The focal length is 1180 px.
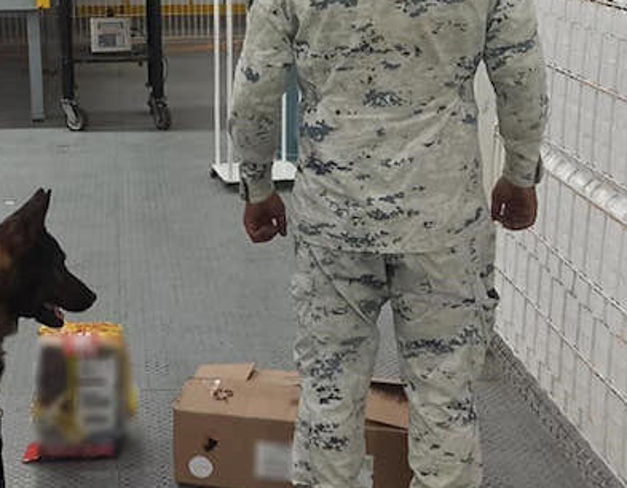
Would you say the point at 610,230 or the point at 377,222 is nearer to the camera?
the point at 377,222

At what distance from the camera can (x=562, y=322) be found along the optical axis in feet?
9.67

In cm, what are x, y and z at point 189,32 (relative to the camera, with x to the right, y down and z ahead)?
(-103, -175, 971)

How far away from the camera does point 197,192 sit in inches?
210

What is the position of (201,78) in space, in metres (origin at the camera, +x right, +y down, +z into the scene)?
(-0.79, -1.16, 8.28)

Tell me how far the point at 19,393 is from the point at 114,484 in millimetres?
604

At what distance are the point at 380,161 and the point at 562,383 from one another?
117cm

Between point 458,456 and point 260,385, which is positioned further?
point 260,385

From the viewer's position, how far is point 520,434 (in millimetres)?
3059

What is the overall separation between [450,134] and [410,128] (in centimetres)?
7

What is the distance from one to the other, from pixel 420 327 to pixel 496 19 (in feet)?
1.85

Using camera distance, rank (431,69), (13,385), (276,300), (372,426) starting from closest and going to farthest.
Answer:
1. (431,69)
2. (372,426)
3. (13,385)
4. (276,300)

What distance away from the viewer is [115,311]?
382 cm

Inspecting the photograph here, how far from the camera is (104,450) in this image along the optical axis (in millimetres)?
2871

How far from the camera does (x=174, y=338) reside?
3.63 m

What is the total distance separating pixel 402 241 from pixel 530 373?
1.29 meters

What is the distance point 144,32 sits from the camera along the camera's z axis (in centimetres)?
877

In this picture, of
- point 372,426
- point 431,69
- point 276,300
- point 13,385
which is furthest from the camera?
point 276,300

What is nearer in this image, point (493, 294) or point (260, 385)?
point (493, 294)

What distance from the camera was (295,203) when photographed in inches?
86.4

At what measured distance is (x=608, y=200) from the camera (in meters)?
2.62

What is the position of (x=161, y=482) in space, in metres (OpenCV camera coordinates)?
(-0.36, 0.56, 2.78)

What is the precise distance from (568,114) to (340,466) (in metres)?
1.09
